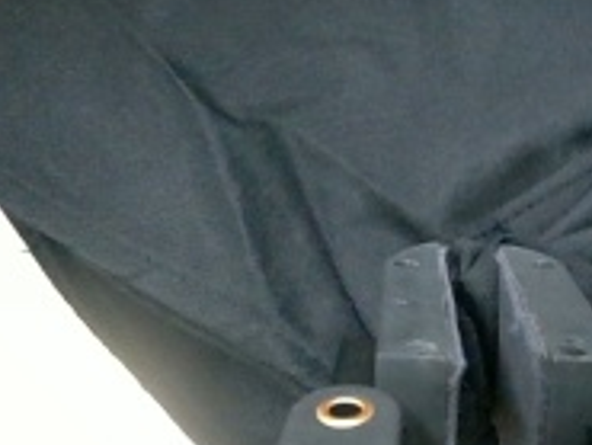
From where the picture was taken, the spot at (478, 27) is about 21 centimetres away.
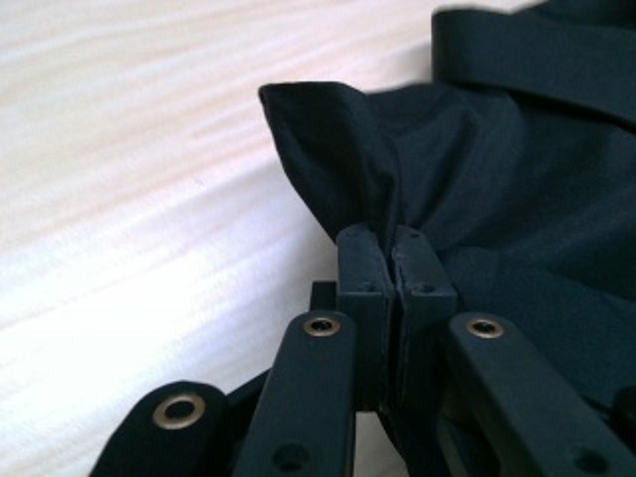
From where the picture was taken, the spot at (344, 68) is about 24 centimetres away.
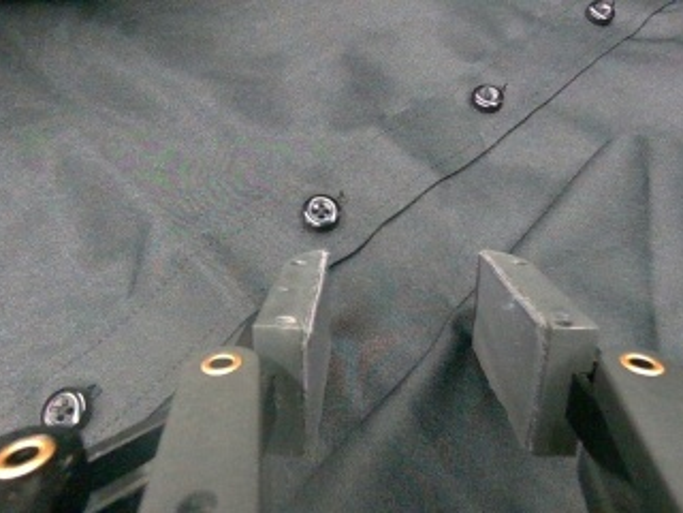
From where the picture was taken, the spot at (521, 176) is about 13 centimetres away.
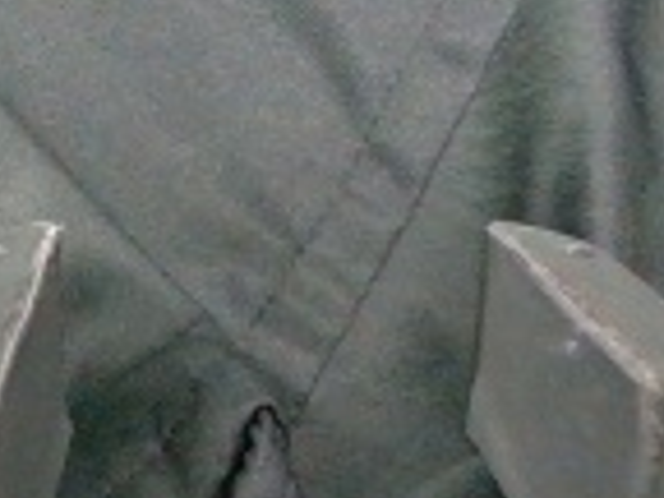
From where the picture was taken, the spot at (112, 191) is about 17 centimetres away.
